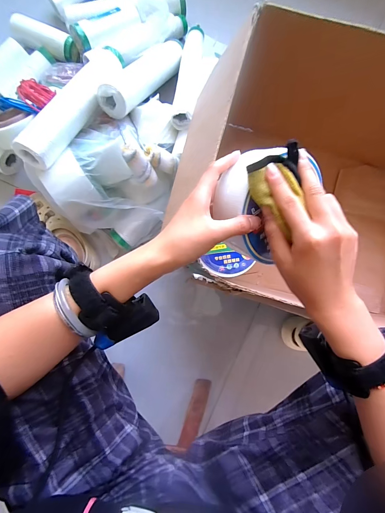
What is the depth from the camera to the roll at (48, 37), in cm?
70.2
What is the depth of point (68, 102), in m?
0.524
